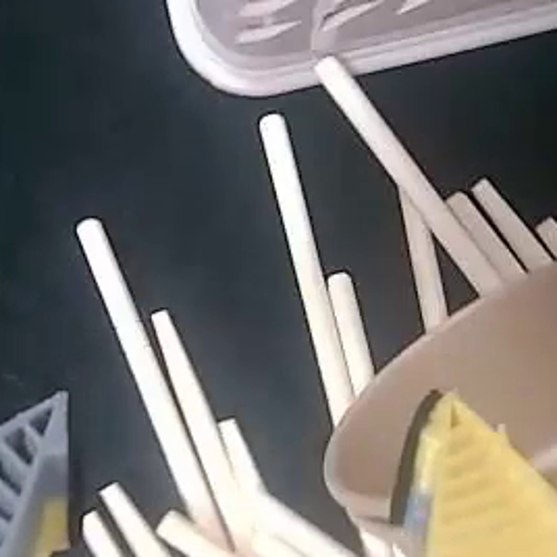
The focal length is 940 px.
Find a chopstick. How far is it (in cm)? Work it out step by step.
Position in the image: (152, 375)
Opposite edges: (86, 219), (200, 509)
Span in the image = sqrt((200 - 86)**2 + (509 - 219)**2) = 312 px
Actual span ~ 7.0 cm
Distance from the camera = focal length * actual span / span in the image = 940 * 7.0 / 312 = 21.1 cm
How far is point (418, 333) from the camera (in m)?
0.210
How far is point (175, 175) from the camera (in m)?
0.213
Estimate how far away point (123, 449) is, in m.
0.211
